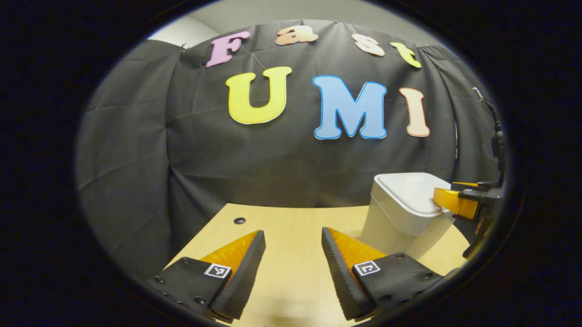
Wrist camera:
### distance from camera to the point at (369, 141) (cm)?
59.3 centimetres

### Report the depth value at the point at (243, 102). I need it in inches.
23.9 inches

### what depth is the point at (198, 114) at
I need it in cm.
64.4 centimetres

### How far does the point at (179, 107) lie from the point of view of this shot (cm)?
64.2 centimetres

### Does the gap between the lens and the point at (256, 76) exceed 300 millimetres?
yes

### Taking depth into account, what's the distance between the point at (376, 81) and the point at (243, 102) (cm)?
67.3 centimetres

